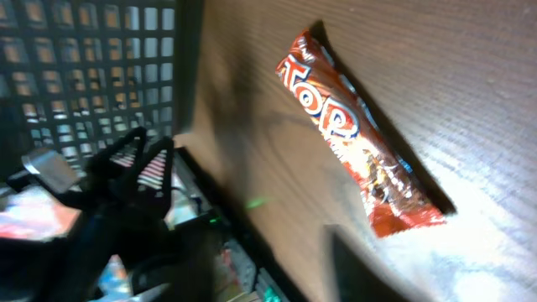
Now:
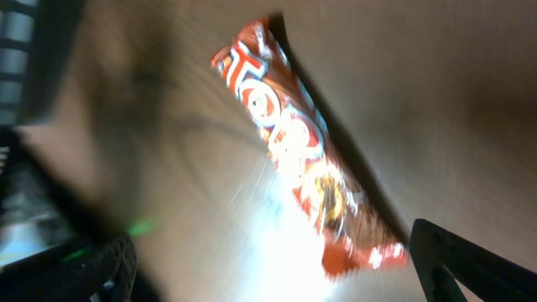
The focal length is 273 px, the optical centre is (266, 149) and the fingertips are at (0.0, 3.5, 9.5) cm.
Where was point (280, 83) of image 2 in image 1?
[320, 81]
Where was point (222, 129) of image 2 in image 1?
[293, 120]
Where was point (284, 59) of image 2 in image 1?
[328, 58]
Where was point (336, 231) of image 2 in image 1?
[382, 200]
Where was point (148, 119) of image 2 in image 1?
[245, 119]
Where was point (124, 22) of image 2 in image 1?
[223, 50]
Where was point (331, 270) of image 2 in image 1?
[380, 233]
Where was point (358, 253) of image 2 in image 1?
[401, 218]
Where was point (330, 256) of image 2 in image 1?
[378, 221]
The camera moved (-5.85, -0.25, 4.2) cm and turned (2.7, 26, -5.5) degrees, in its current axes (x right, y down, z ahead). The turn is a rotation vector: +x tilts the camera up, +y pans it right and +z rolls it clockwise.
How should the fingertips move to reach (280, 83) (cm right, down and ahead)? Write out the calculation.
In image 1: (320, 81)
Lens distortion: small
With the camera's turn undone = (320, 81) rotated by (-2.7, -26, 5.5) degrees = (200, 94)
Disparity in x = 200 - 280 = -80 px
Pixels from centre = 200 - 266 = -66 px
Depth = (focal length × move right - pixels from centre × move ahead) / disparity = (273 × (-5.85) - (-66) × 4.2) / (-80) = (-1597.05 - (-277.2)) / (-80) = -1319.85 / (-80) = 16.5 cm
Right of the camera = (x - centre x) × depth / focal length = (280 - 266) × 16.5 / 273 = 0.8 cm
Down from the camera = (y - centre y) × depth / focal length = (83 - 149) × 16.5 / 273 = -4.0 cm
From the fingertips = (right, down, depth) - fingertips = (0.8, -4.0, 16.5) - (0.0, 3.5, 9.5) = (0.8, -7.5, 7.0) cm
Is that point where the fingertips would close? no
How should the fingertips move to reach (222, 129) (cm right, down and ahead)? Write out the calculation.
In image 1: (293, 120)
Lens distortion: small
With the camera's turn undone = (293, 120) rotated by (-2.7, -26, 5.5) degrees = (167, 128)
Disparity in x = 167 - 222 = -55 px
Pixels from centre = 167 - 266 = -99 px
Depth = (focal length × move right - pixels from centre × move ahead) / disparity = (273 × (-5.85) - (-99) × 4.2) / (-55) = (-1597.05 - (-415.8)) / (-55) = -1181.25 / (-55) = 21.5 cm
Right of the camera = (x - centre x) × depth / focal length = (222 - 266) × 21.5 / 273 = -3.5 cm
Down from the camera = (y - centre y) × depth / focal length = (129 - 149) × 21.5 / 273 = -1.6 cm
From the fingertips = (right, down, depth) - fingertips = (-3.5, -1.6, 21.5) - (0.0, 3.5, 9.5) = (-3.5, -5.1, 12.0) cm
Is that point where the fingertips would close? no
